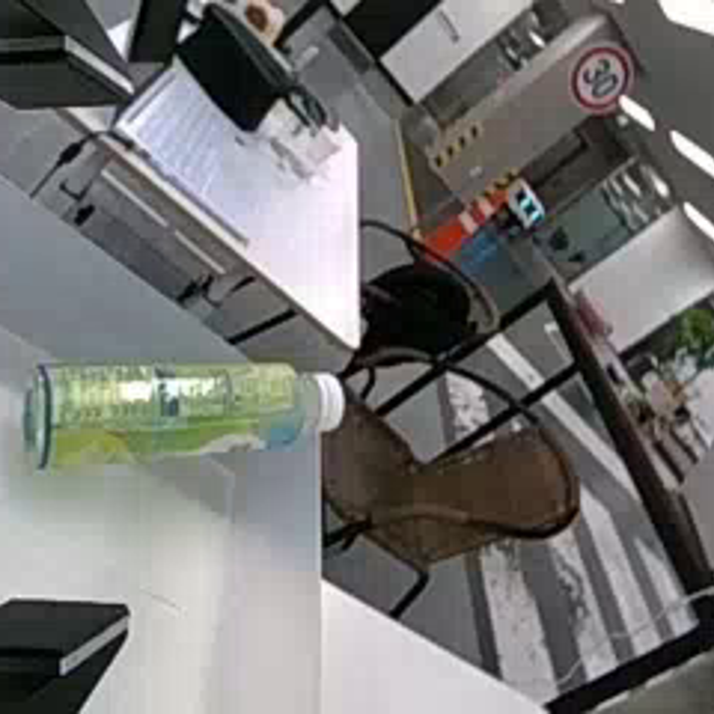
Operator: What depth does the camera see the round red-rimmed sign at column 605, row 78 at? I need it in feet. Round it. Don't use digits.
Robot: fifteen feet
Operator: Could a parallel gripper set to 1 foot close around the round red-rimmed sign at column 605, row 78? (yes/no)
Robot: no
